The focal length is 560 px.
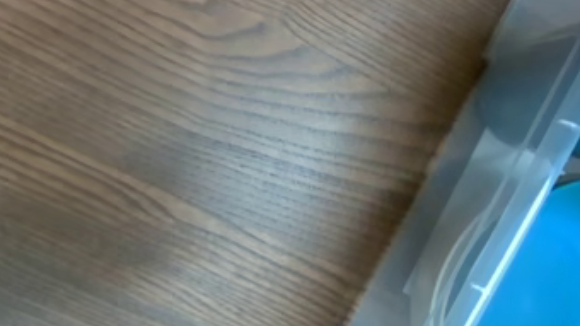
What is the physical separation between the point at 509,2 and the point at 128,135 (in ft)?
0.870

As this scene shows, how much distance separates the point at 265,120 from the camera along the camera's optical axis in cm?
35.6

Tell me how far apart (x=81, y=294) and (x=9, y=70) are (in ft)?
0.467

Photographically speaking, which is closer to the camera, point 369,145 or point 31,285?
point 31,285

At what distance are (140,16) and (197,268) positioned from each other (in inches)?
6.30

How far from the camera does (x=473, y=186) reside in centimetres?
33.3

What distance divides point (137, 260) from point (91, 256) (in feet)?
0.094

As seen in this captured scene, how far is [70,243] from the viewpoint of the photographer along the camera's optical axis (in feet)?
1.078

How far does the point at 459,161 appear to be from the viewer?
379mm

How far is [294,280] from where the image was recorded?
0.365 meters

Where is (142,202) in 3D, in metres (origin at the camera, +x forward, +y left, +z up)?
(0.339, 0.093, -0.024)

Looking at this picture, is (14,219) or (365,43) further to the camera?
(365,43)

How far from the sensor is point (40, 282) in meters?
0.325

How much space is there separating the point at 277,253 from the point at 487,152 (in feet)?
0.461

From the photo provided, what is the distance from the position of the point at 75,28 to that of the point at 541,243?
0.322 m

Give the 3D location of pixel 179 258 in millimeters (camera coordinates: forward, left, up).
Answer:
(346, 71, -61)

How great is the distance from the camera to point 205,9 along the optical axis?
1.131ft

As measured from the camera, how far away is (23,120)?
0.320 metres

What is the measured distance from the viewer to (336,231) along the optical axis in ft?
1.217

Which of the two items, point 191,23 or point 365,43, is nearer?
point 191,23

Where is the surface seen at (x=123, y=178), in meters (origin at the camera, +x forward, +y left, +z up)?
(0.336, 0.103, -0.009)
